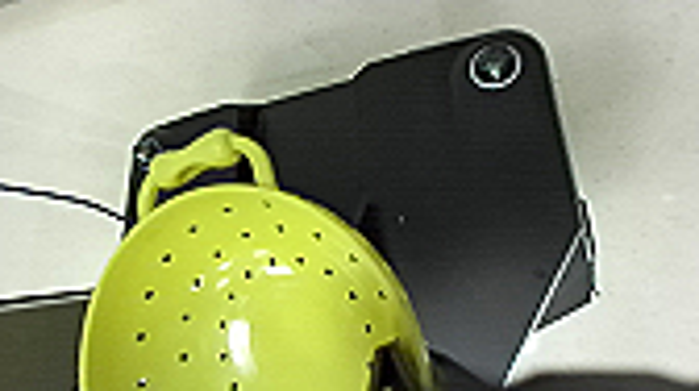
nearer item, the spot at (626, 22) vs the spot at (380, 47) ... spot at (626, 22)
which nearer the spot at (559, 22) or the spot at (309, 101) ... spot at (309, 101)
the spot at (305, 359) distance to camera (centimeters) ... 15.2
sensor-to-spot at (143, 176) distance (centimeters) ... 63.1
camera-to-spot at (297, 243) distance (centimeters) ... 15.0
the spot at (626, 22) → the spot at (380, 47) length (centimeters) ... 42.5
